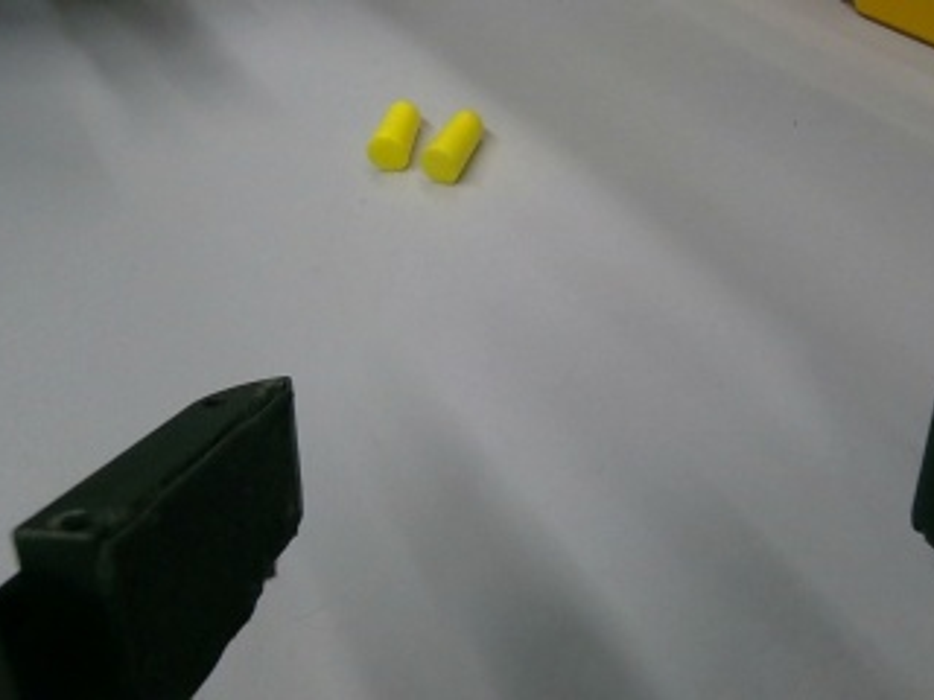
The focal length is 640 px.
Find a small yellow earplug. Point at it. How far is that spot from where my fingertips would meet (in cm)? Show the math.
Where the fingertips would meet: pixel (592, 386), depth ≈ 11.2 cm
Small yellow earplug: pixel (445, 156), depth ≈ 18.6 cm
Ahead = object depth - fingertip depth = 18.6 - 11.2 = 7.4 cm
Right of the fingertips ≈ -3.7 cm
Down from the fingertips ≈ -6.3 cm
Straight-line distance = √(ahead² + right² + down²) = √(7.4² + (-3.7)² + (-6.3)²) = 10.4 cm
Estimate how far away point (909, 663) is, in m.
0.109
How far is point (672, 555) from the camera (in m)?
0.124
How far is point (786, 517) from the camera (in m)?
0.125
